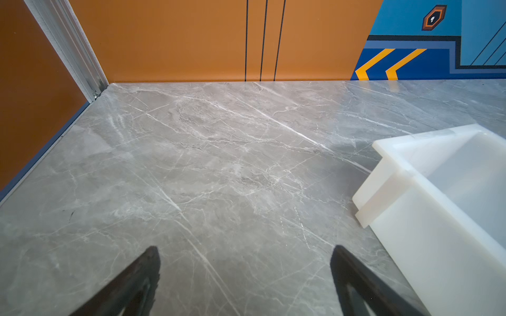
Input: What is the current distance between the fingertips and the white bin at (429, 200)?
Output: About 5.1 inches straight-line.
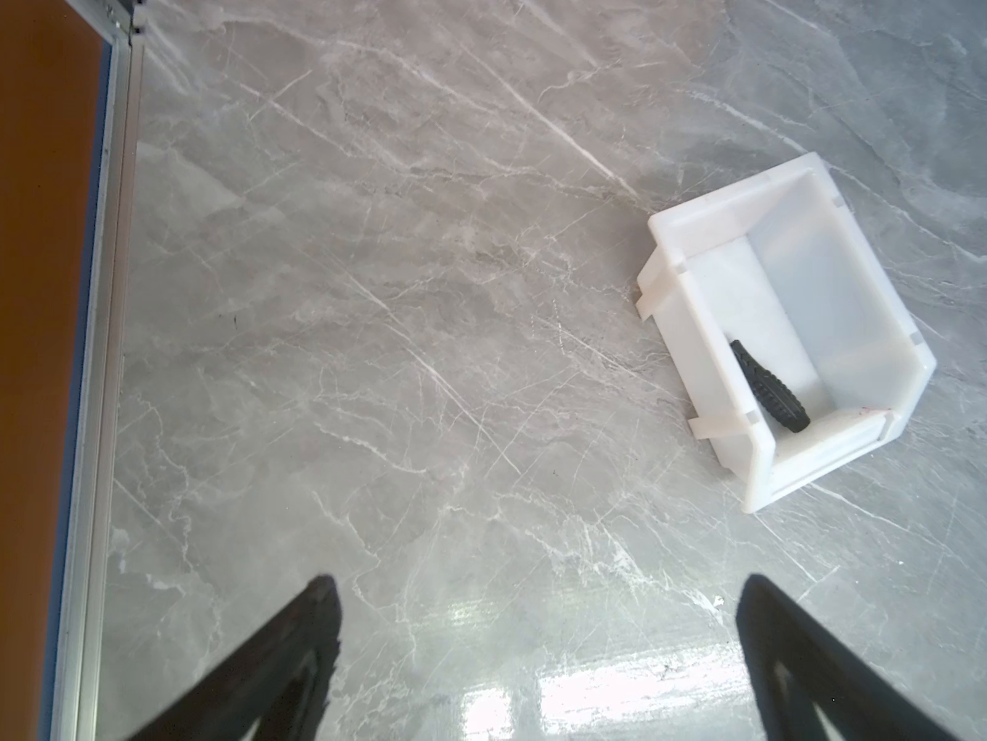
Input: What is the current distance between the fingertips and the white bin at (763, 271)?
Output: About 12.3 inches straight-line.
